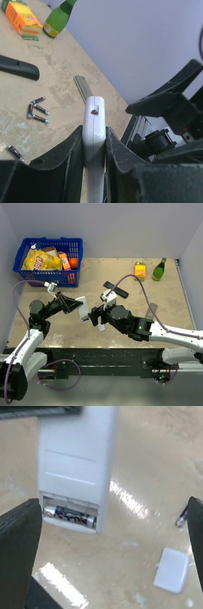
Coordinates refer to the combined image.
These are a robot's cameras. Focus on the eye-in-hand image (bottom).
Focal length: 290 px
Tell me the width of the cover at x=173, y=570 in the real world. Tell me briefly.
Something like 36 millimeters.

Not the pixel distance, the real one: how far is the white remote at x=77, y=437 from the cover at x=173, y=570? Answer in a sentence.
They're about 241 millimeters apart.

